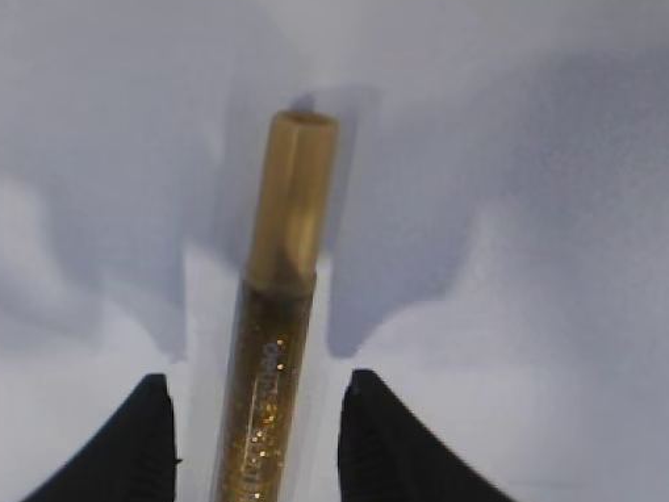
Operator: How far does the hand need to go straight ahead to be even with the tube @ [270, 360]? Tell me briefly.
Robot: Measured along the approach axis, the fingertips are short of the tube @ [270, 360] by 0.6 centimeters.
